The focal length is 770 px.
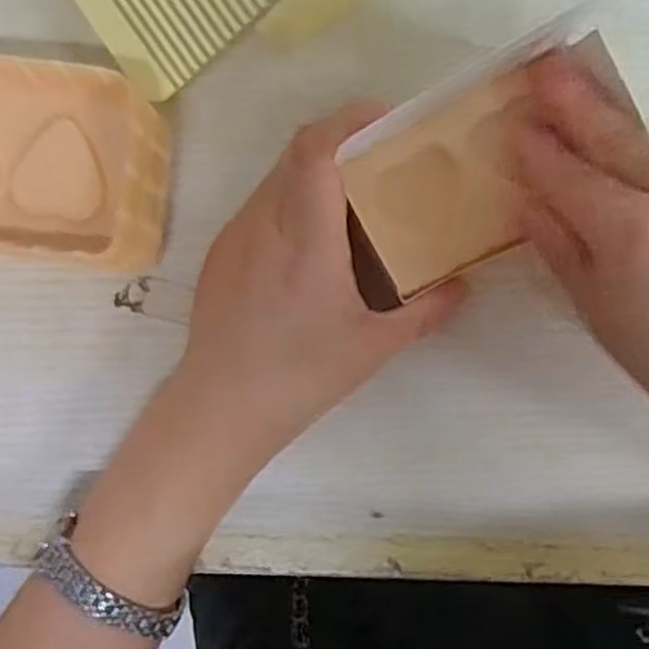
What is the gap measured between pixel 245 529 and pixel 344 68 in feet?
0.656

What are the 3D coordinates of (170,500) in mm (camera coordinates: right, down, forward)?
(-58, 66, 277)

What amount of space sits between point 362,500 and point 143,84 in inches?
7.56

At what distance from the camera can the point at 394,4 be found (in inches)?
12.60

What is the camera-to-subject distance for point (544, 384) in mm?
323

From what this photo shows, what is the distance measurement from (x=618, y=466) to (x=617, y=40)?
17.7 cm

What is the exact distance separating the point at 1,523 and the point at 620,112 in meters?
0.296

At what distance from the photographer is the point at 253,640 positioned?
0.467 m

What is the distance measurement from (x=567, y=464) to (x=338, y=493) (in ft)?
0.320

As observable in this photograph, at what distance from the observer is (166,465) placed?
0.916 ft

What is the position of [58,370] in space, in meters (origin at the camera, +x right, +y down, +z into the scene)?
(-0.117, 0.021, 0.328)

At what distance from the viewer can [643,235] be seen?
22.8cm

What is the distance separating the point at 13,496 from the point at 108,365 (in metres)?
0.073

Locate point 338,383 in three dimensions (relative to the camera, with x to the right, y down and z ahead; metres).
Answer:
(0.004, 0.023, 0.290)

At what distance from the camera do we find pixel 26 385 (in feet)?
1.082

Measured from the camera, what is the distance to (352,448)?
1.084 feet

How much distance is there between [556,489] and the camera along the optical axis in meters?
0.324

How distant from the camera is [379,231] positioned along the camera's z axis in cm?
30.0
